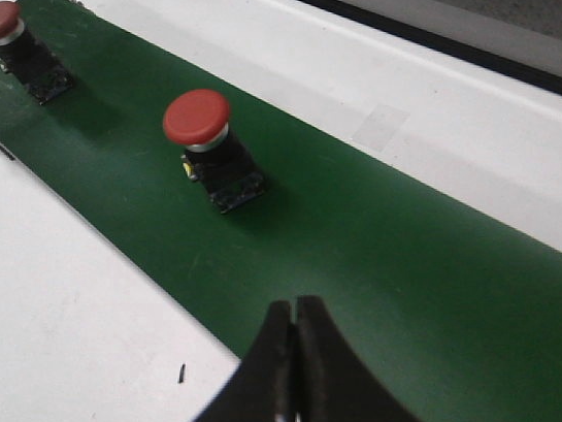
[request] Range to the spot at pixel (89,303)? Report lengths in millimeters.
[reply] 397
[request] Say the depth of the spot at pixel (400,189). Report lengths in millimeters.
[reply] 305
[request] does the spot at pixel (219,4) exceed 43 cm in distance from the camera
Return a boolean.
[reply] True
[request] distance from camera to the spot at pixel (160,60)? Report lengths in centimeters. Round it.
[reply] 43
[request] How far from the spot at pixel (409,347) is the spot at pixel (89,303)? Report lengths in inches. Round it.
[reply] 10
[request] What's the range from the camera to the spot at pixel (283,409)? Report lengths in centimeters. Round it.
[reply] 7
